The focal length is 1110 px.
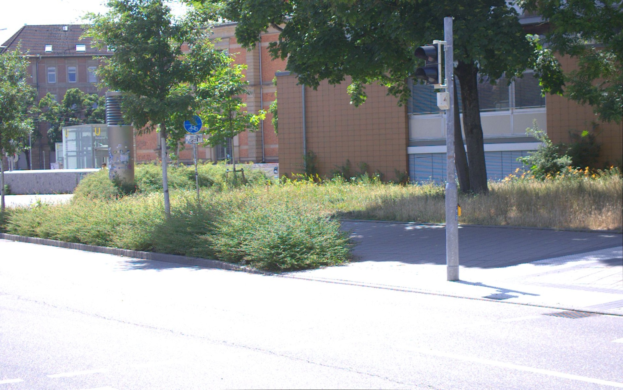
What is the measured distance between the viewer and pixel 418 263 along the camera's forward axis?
17587 mm

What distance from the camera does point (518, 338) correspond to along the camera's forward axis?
10.5 metres

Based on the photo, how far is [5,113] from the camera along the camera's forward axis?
30.8 meters

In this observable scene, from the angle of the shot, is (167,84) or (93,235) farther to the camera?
(93,235)

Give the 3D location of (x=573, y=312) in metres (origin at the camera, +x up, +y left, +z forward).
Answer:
(-1.32, -2.89, 12.17)

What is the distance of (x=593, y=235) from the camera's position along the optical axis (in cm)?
2000

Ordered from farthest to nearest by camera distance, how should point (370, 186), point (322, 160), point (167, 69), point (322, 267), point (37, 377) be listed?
point (322, 160) > point (370, 186) > point (167, 69) > point (322, 267) > point (37, 377)

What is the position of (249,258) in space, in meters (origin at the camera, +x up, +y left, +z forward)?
(-1.10, 0.98, 18.24)

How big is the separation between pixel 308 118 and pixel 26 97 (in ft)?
51.6

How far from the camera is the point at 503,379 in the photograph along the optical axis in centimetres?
836

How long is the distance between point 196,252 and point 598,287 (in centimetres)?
800

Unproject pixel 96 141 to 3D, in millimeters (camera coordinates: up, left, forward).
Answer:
(3250, 14174, 74133)

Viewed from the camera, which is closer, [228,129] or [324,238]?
[324,238]

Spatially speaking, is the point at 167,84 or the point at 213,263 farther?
the point at 167,84

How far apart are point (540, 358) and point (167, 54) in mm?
13869

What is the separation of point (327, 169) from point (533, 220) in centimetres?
2218

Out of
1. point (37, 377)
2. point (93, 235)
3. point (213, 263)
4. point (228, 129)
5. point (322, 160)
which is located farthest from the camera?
point (322, 160)

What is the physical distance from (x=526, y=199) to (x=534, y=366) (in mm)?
17075

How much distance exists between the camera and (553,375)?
8.56 meters

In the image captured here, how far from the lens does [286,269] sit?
56.9ft

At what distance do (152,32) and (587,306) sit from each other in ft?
37.5

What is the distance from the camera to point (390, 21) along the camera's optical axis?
24422mm

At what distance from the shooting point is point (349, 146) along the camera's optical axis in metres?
43.6
